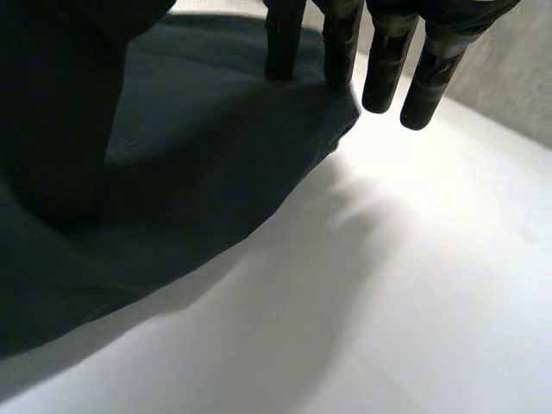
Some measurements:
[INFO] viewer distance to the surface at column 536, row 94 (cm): 49.9
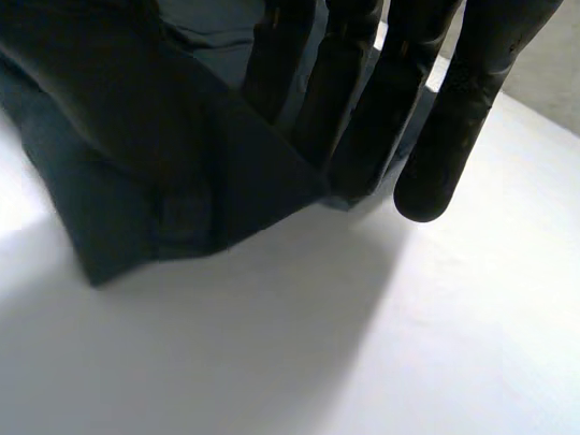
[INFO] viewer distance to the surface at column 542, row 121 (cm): 60.2
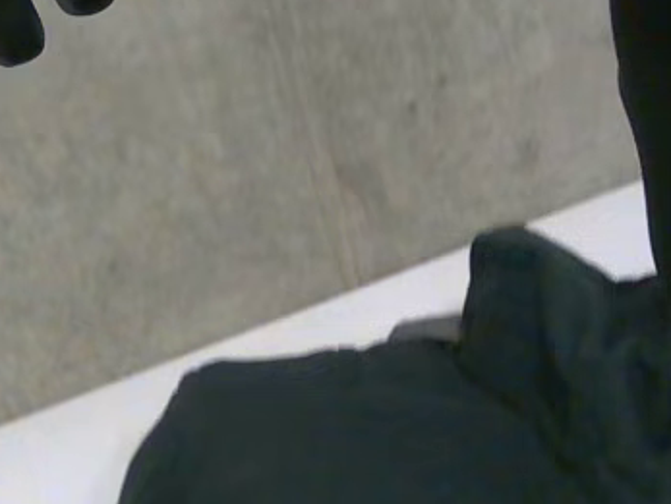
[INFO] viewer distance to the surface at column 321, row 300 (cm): 74.0
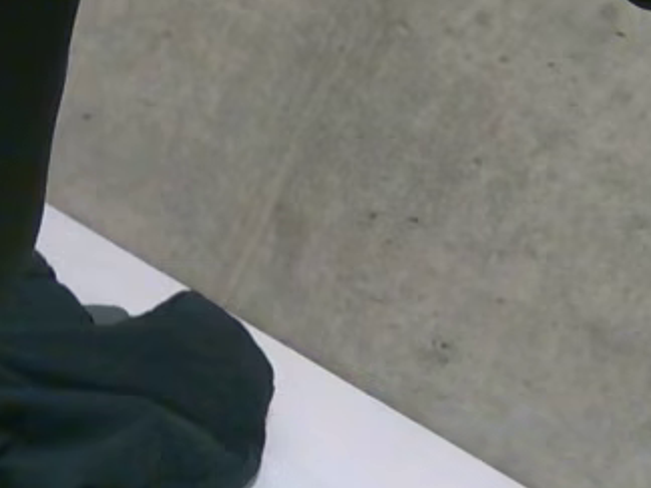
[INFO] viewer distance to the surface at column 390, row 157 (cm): 71.8
